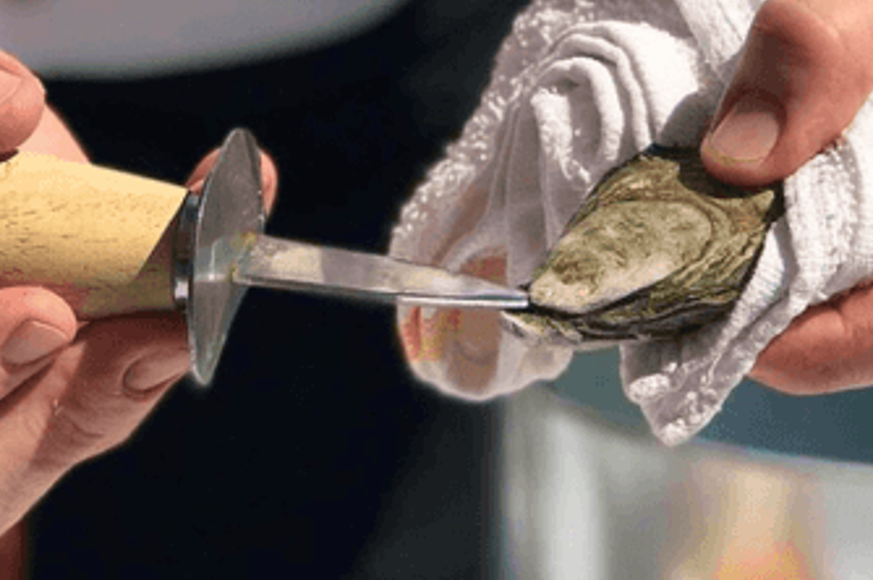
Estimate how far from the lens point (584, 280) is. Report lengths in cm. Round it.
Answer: 50
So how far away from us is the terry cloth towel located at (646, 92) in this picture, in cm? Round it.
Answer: 55
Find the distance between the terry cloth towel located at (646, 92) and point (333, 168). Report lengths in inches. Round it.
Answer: 9
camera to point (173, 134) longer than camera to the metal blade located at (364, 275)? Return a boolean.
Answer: true
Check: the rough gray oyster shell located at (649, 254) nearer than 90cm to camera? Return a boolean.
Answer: true
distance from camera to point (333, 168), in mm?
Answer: 753
